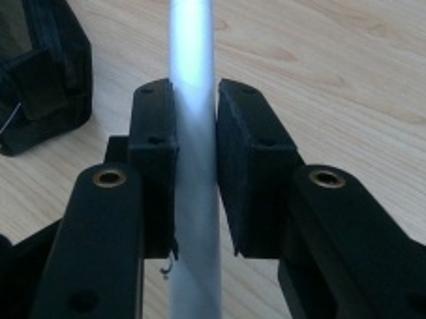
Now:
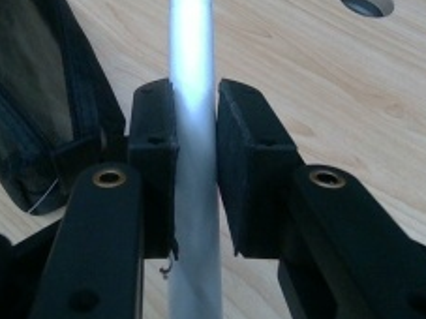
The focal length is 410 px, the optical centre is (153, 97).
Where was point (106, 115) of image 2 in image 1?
[69, 37]
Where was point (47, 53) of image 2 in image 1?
[17, 3]
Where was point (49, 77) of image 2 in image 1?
[20, 26]
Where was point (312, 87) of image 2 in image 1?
[291, 14]
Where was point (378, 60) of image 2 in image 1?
out of view
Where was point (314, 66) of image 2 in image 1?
out of view
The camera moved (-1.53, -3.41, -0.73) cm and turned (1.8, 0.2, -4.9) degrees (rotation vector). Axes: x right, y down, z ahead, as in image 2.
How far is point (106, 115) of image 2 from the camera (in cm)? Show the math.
Same point in image 1: (69, 37)
Lens distortion: small
Corrected for the turn = (69, 37) rotated by (-1.8, -0.2, 4.9) degrees = (73, 43)
Disparity in y = 43 - 115 = -72 px
Pixels from centre = 43 - 97 = -54 px
Depth = (focal length * move down - pixels from centre * move ahead) / disparity = (410 * (-3.41) - (-54) * (-0.73)) / (-72) = (-1398.1 - 39.42) / (-72) = -1437.52 / (-72) = 20.0 cm
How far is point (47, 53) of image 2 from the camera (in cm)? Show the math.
Same point in image 1: (17, 3)
Lens distortion: small
Corrected for the turn = (17, 3) rotated by (-1.8, -0.2, 4.9) degrees = (24, 5)
Disparity in y = 5 - 53 = -48 px
Pixels from centre = 5 - 97 = -92 px
Depth = (focal length * move down - pixels from centre * move ahead) / disparity = (410 * (-3.41) - (-92) * (-0.73)) / (-48) = (-1398.1 - 67.16) / (-48) = -1465.26 / (-48) = 30.5 cm
